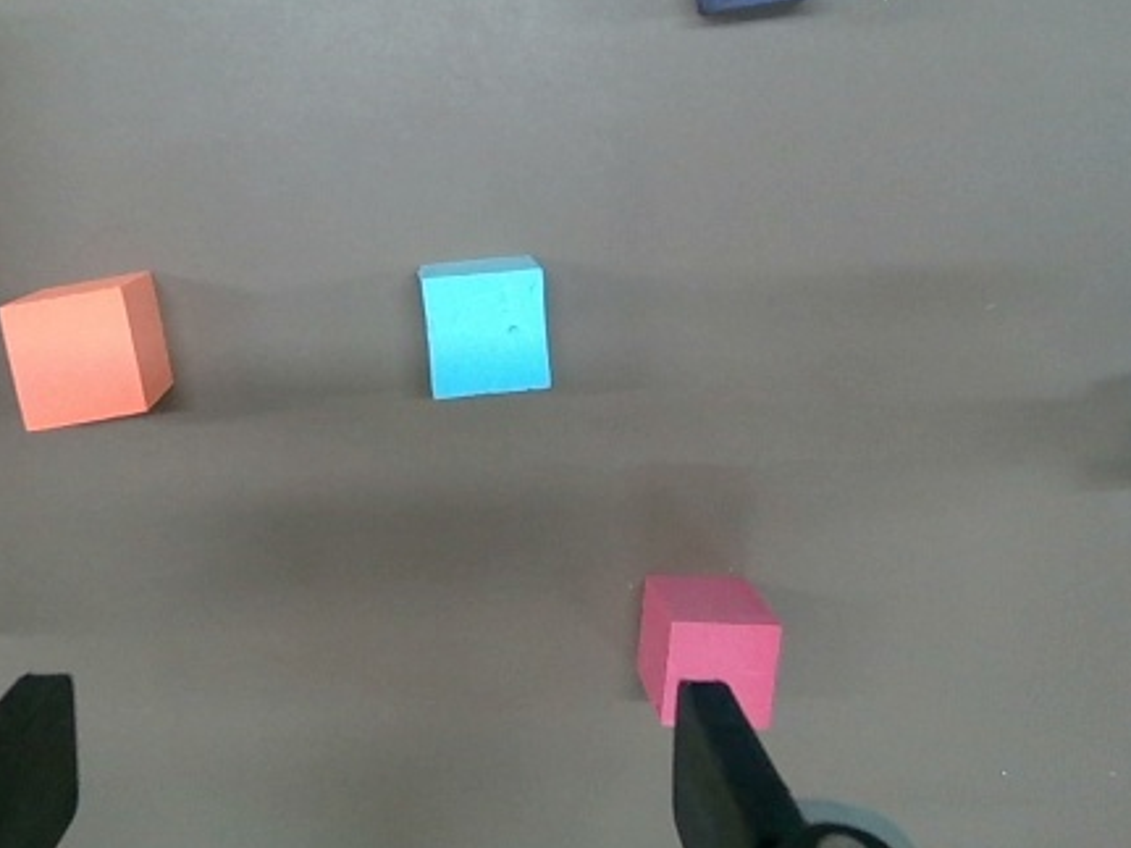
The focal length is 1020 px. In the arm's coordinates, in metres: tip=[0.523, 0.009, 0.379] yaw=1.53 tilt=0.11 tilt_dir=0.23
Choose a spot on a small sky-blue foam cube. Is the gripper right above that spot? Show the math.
Small sky-blue foam cube: pixel (484, 305)
Going straight down, the gripper lands at: (403, 298)
Offset right in the image: about 0.039 m
Offset up in the image: about 0.007 m
Image right, in the arm's axes = (cos(yaw), sin(yaw)) = (cos(1.53), sin(1.53)) = (0.041, 0.999)
Image up, in the arm's axes = (-sin(yaw), cos(yaw)) = (-0.999, 0.041)
Move = offset right * image right + offset up * image up = 0.039 * (0.041, 0.999) + 0.007 * (-0.999, 0.041) = (-0.005, 0.039) m
New position = tip + move = (0.523, 0.009) + (-0.005, 0.039) = (0.518, 0.048) m
Distance to move = sqrt((-0.005)^2 + 0.039^2) = 0.039 m
Lined up (within 0.02 m)? 0.039 >= 0.02, so no
